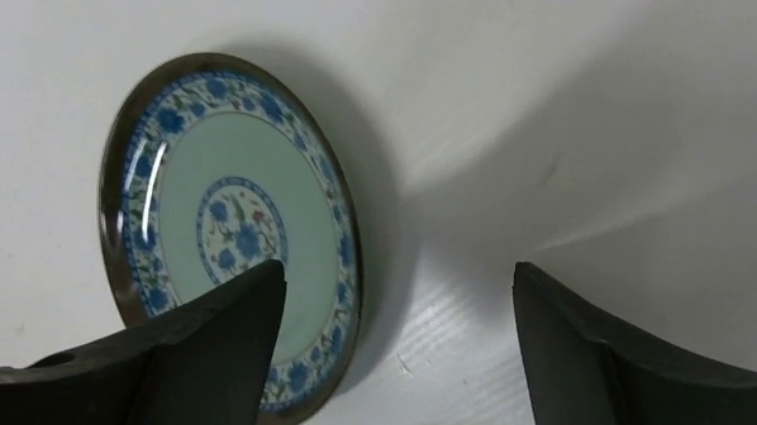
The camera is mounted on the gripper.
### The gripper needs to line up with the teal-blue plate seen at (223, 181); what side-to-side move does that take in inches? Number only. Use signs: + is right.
-2.9

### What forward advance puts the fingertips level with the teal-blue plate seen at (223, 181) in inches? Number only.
2.2

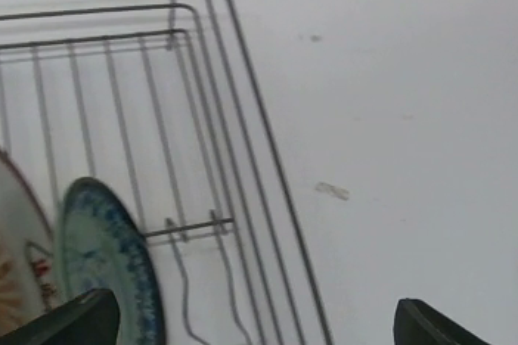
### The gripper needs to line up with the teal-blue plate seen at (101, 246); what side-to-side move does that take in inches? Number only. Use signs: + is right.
-4.4

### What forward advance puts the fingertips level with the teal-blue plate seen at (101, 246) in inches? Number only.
6.4

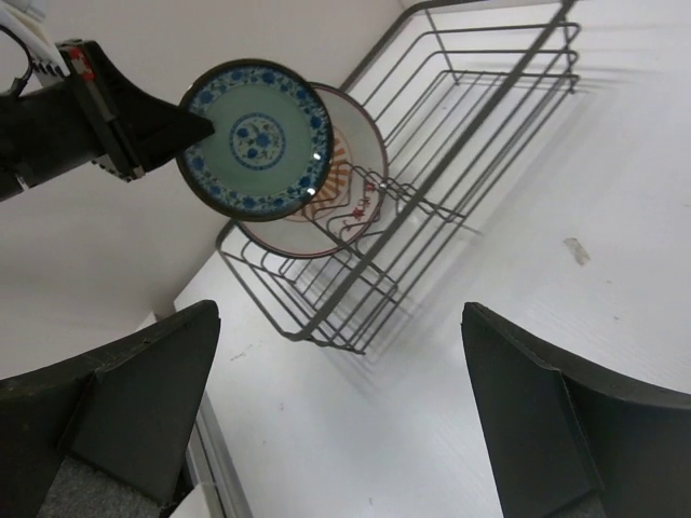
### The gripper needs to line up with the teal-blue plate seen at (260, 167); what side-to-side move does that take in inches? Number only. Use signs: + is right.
-3.5

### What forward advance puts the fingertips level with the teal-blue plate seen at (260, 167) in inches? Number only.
9.9

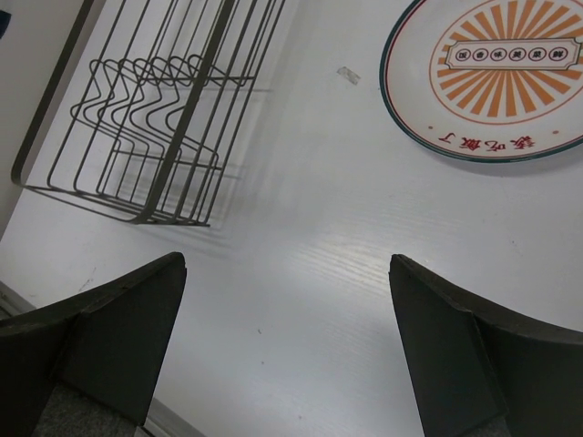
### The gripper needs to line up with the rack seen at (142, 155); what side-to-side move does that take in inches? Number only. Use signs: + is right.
-8.2

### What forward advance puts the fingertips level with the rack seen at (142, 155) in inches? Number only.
11.5

